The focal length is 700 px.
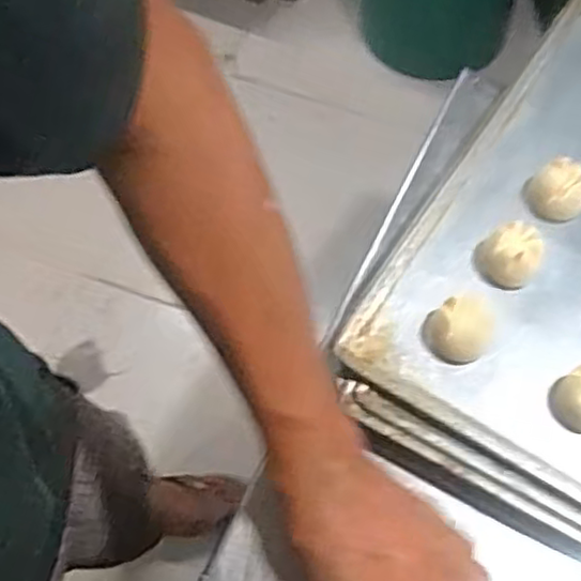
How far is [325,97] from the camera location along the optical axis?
5.248 feet

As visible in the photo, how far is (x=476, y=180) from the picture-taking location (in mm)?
520

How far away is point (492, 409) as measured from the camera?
43.8 centimetres

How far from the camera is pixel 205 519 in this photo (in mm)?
1186

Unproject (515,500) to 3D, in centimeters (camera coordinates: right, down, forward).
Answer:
(13.8, 12.9, 41.9)

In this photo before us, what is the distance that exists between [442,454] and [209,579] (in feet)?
0.524

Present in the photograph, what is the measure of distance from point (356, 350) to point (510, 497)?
0.134m

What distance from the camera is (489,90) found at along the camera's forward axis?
0.587m

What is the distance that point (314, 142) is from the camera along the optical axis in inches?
63.62

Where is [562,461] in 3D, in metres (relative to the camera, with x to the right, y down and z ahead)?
(0.169, 0.107, 0.419)

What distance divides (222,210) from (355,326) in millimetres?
161

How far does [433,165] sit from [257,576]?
0.330 metres

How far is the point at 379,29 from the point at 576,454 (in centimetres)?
157.4

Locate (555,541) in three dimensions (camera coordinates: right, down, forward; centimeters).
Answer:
(16.5, 15.7, 42.0)

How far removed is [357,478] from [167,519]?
0.847 metres

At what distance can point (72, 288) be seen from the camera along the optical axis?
1.416 metres

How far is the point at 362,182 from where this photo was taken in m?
1.608

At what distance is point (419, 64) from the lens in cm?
182.1
